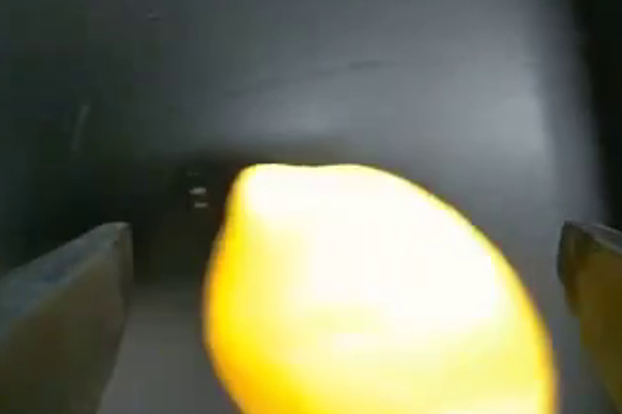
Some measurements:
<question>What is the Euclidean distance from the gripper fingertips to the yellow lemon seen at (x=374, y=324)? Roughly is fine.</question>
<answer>Looks like 17 mm.</answer>
